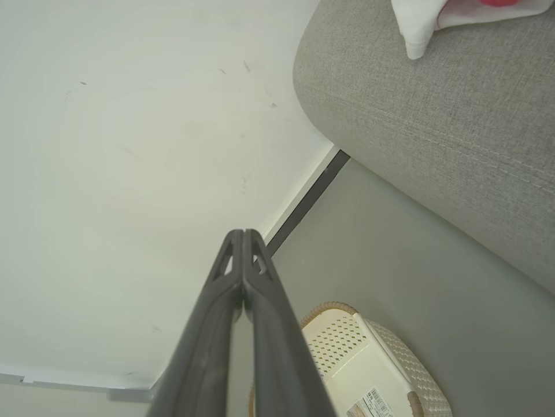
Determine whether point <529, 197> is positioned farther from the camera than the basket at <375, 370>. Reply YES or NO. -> NO
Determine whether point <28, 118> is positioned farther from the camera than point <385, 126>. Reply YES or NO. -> YES
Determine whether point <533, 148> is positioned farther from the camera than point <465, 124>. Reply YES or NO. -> NO
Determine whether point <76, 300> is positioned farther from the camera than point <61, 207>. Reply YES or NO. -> YES
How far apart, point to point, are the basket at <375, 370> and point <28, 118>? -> approximately 79.0 cm
